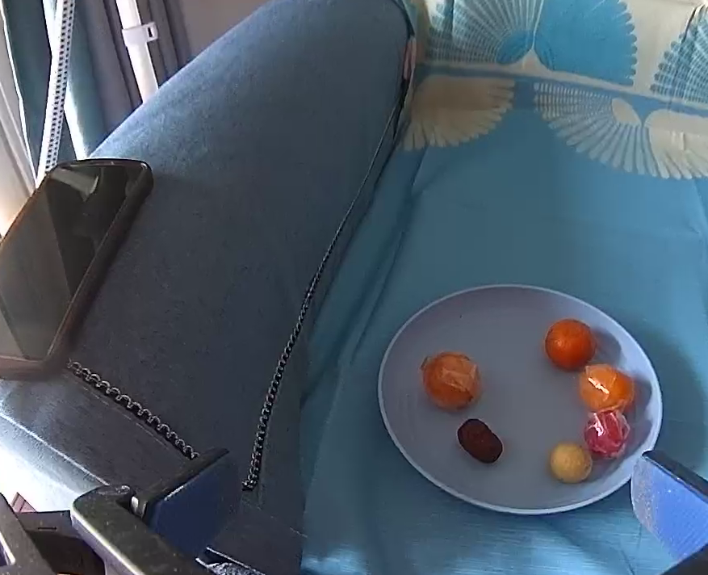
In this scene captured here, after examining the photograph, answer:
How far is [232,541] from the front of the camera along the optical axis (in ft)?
0.930

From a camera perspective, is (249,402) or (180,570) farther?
(249,402)

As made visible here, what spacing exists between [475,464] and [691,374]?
0.191 m

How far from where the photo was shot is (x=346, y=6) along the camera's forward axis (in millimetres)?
618

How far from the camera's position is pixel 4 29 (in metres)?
0.748

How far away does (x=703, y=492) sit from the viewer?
0.093 meters

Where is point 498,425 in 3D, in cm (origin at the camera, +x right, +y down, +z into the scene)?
(9.5, 9.2, 38.6)

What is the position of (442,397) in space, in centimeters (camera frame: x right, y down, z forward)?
(5.8, 7.2, 38.8)

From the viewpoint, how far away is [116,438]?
0.850ft

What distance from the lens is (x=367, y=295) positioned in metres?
0.493

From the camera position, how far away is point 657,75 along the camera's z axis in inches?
25.33

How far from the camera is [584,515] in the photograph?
1.097 ft

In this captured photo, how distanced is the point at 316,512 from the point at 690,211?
46.9cm

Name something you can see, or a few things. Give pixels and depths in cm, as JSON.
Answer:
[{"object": "dark date", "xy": [479, 441], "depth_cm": 36.4}, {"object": "dark phone", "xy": [51, 268], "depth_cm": 29.5}, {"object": "blue sofa armrest", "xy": [248, 191], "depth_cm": 38.9}, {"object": "yellow ball", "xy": [571, 463], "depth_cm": 34.1}, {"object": "pale blue plate", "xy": [518, 390], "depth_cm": 40.4}]

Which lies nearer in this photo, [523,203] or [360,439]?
[360,439]

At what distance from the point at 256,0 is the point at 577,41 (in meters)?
0.572

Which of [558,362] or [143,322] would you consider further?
[558,362]

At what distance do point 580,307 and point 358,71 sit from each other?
0.311m
